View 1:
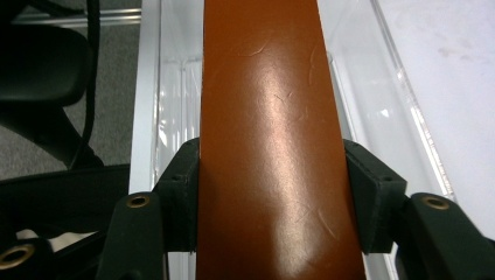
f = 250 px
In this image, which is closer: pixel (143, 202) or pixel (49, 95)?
pixel (143, 202)
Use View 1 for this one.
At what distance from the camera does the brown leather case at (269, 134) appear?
roughly 8.9 centimeters
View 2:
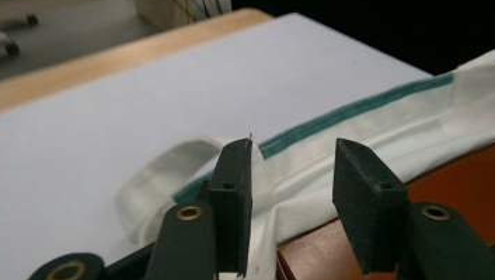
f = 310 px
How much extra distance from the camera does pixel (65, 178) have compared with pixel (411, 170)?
roughly 5.4 centimeters
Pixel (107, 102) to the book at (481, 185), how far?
roughly 31.5 centimeters
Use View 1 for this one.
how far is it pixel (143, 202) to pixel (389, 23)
roughly 31.5 centimeters
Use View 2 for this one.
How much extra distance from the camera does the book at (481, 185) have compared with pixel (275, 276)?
roughly 3.2 centimeters
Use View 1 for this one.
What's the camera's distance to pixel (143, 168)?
roughly 20.6 centimeters
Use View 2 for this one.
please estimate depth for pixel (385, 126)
roughly 21.2 centimeters
